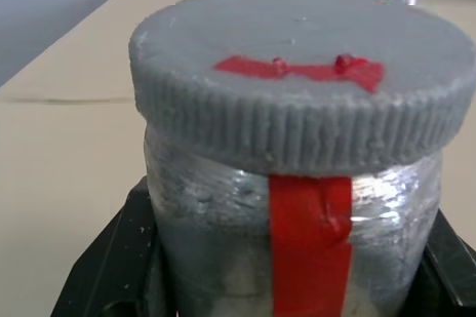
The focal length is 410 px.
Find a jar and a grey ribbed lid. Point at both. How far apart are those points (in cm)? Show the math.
Jar: at (287, 80), depth ≈ 5.3 cm
Grey ribbed lid: at (345, 24), depth ≈ 6.6 cm
Difference across the image ≈ 1.6 cm
Depth difference = 6.6 − 5.3 = 1.3 cm
Straight-line distance = √(difference across the image² + depth difference²) = √(1.6² + 1.3²) = 2.1 cm
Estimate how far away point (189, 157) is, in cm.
5.6
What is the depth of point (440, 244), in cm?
6.4
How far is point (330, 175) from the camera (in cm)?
5.3
